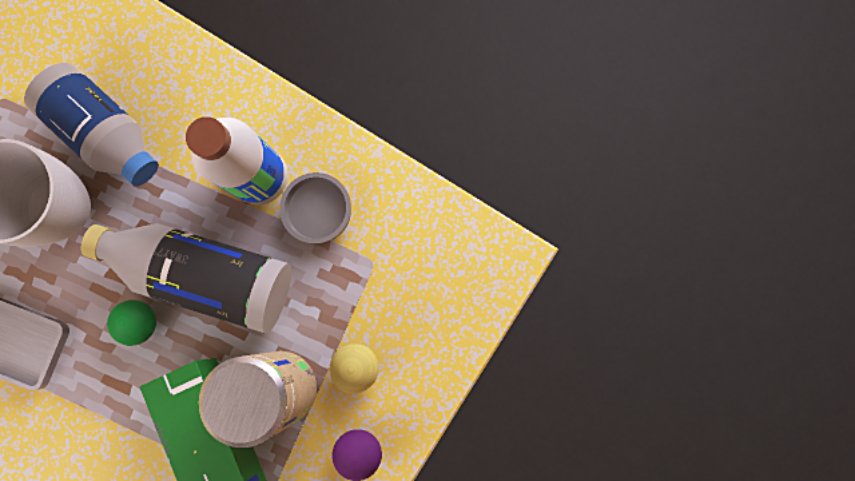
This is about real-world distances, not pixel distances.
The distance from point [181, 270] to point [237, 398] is 13.3 cm.
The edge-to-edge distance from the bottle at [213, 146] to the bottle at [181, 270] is 4.3 cm.
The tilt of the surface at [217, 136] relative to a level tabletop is 1 degree.
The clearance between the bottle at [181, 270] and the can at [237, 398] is 1.6 cm.
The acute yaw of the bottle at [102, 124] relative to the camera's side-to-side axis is 42 degrees.
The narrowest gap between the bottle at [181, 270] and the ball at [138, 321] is 0.8 cm.
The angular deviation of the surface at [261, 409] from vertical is 90 degrees.
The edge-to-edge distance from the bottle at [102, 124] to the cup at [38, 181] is 1.3 cm.
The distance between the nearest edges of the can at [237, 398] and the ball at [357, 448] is 3.6 cm.
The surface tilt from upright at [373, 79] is 90 degrees.
